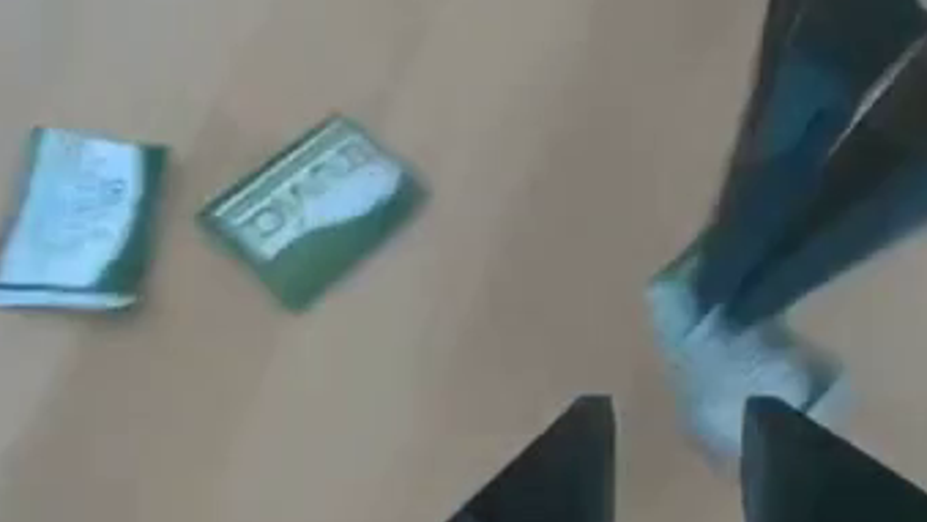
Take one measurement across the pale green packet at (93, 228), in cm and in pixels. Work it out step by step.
Actual span ≈ 3.7 cm
Edge pixels: (12, 214), (152, 239)
Span in the image = √((152 − 12)² + (239 − 214)²) = 142 px
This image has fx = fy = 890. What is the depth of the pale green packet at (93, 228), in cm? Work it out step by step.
Depth = focal length × actual span ÷ span in the image = 890 × 3.7 ÷ 142 = 23.2 cm
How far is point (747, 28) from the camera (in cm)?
31.1
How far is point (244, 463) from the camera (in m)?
0.226
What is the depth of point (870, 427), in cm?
26.4
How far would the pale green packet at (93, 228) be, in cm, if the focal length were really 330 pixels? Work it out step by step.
Depth = focal length × actual span ÷ span in the image = 330 × 3.7 ÷ 142 = 8.6 cm
